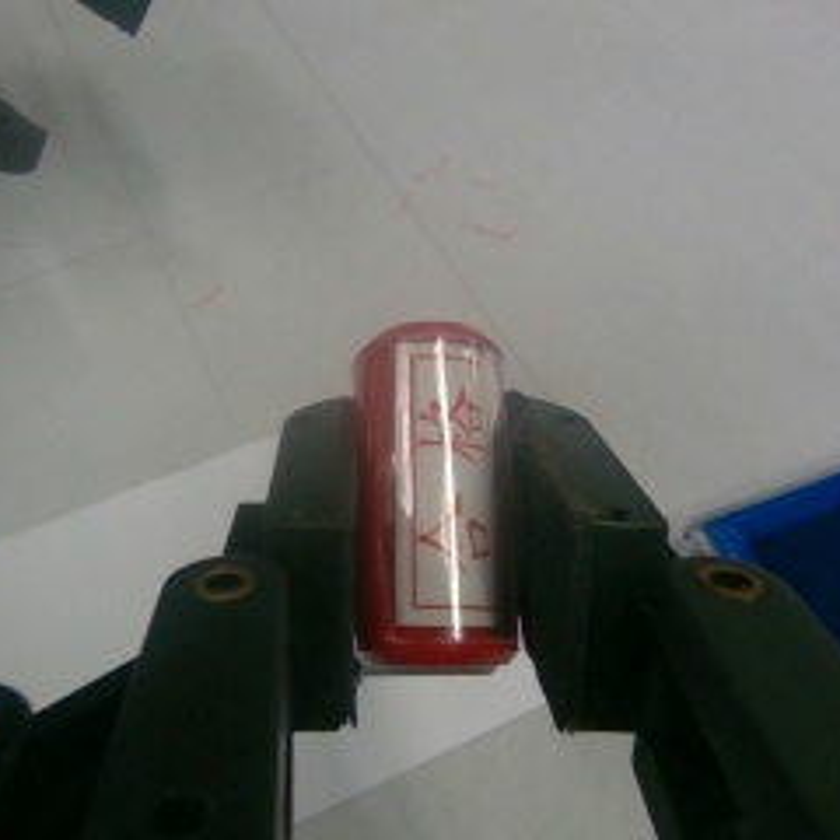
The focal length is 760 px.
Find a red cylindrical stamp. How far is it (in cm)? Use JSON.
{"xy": [439, 621], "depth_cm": 8.5}
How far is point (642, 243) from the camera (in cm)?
26.7
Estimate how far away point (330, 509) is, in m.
0.079
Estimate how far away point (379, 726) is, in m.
0.187
